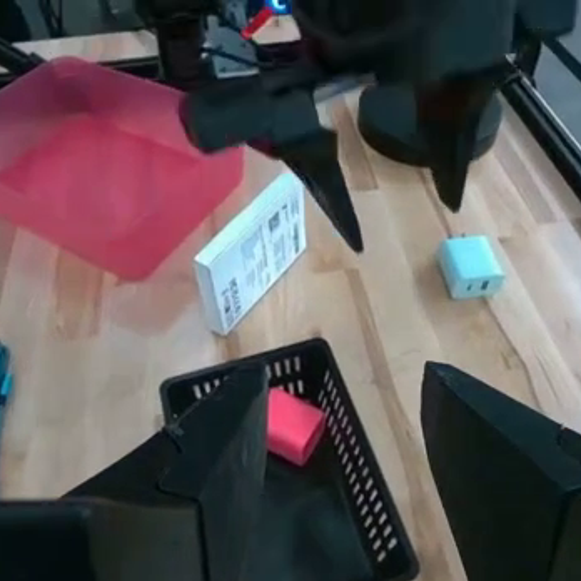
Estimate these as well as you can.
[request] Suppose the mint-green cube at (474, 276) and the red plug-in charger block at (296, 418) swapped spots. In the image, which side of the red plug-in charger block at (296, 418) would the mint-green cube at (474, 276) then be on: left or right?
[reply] Left
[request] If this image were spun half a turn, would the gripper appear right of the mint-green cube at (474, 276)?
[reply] Yes
